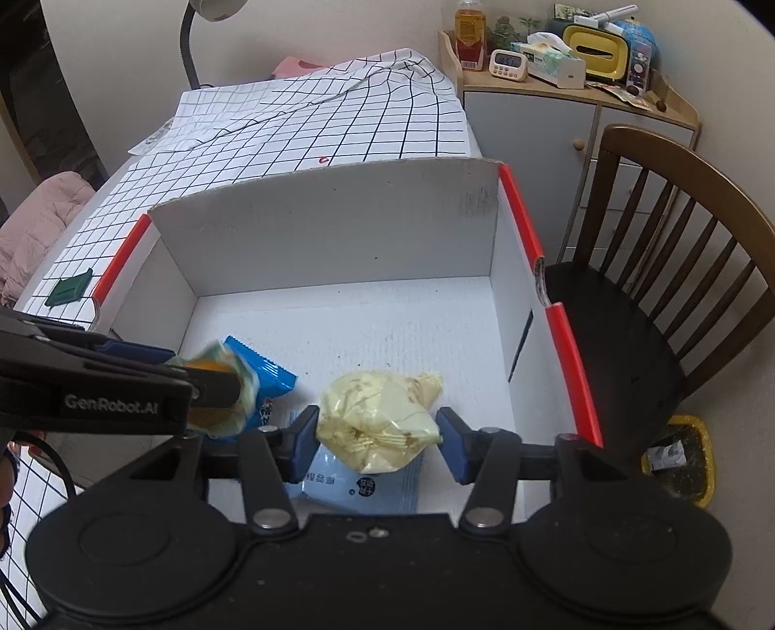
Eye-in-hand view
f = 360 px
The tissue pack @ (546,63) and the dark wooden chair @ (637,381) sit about 64.9 cm from each other.
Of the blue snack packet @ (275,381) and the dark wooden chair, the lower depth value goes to the blue snack packet.
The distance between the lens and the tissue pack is 52.7 cm.
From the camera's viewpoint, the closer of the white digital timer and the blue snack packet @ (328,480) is the blue snack packet.
